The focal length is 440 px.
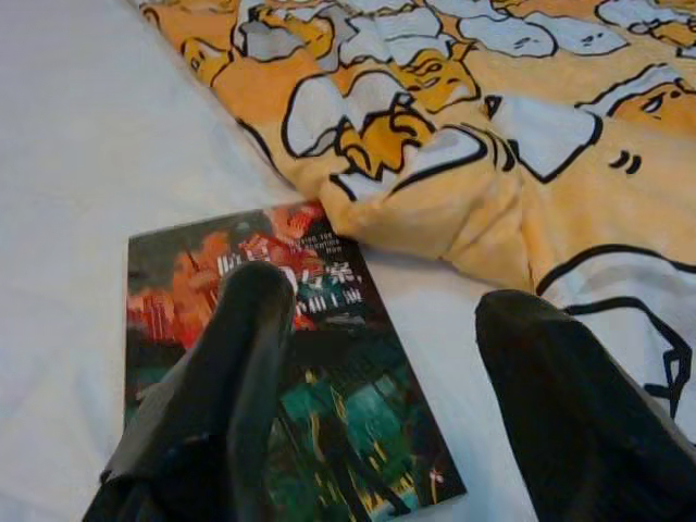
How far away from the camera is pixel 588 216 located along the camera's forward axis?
257mm

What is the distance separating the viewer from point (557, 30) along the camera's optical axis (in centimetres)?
55.3

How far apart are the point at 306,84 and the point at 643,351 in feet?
1.11

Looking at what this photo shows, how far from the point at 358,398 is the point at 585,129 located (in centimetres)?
25.1

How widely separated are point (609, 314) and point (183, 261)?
0.790 feet

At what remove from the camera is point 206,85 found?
1.470ft

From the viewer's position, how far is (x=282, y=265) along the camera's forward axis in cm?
26.8

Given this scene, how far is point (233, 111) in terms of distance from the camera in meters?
0.40

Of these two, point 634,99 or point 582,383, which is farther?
point 634,99

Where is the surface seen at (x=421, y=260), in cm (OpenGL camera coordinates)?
(4.5, 0.2, -28.0)

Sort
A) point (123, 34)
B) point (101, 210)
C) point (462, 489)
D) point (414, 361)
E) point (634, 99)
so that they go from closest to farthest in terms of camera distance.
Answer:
point (462, 489), point (414, 361), point (101, 210), point (634, 99), point (123, 34)

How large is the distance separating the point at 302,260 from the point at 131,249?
0.11m

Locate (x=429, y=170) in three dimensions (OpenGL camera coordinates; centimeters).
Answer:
(4.4, 5.3, -24.8)

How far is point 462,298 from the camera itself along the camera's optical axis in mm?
264

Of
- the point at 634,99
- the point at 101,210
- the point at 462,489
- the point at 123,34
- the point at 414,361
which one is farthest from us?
the point at 123,34

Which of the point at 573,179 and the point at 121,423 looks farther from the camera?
the point at 573,179

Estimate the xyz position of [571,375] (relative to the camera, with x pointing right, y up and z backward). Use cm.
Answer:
(3.3, -1.7, -6.7)

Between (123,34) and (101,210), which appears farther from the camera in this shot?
(123,34)

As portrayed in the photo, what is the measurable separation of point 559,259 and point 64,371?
0.891 ft

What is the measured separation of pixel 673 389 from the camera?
0.22 m

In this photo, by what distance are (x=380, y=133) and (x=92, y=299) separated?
0.24 meters

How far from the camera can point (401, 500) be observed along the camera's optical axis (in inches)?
7.20

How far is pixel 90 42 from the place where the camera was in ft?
1.71
